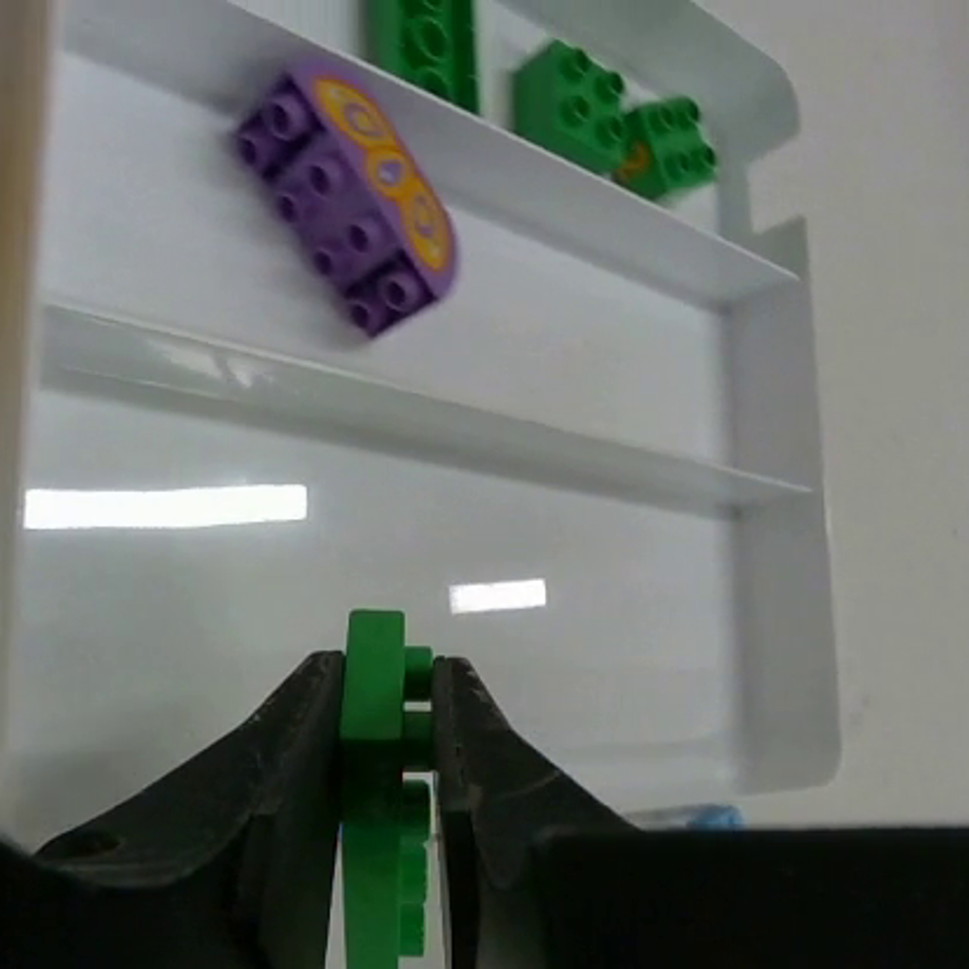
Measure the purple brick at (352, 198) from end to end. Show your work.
Physical size ≈ 6.1 cm
Opposite edges: (276, 83), (425, 307)
Size in pixels = √((425 - 276)² + (307 - 83)²) = 269 px
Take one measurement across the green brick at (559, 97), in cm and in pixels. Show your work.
Physical size ≈ 3.9 cm
Opposite edges: (515, 75), (624, 130)
Size in pixels = √((624 - 515)² + (130 - 75)²) = 122 px
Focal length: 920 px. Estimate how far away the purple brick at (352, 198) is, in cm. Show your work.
Depth = focal length · physical size / size in pixels = 920 · 6.1 / 269 = 20.9 cm
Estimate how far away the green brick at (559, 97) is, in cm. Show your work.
Depth = focal length · physical size / size in pixels = 920 · 3.9 / 122 = 29.4 cm
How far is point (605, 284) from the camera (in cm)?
31.4
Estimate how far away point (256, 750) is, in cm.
10.1
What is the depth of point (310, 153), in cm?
21.9
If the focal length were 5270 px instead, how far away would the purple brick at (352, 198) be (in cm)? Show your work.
Depth = focal length · physical size / size in pixels = 5270 · 6.1 / 269 = 119.5 cm
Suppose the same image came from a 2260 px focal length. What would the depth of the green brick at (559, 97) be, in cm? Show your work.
Depth = focal length · physical size / size in pixels = 2260 · 3.9 / 122 = 72.2 cm
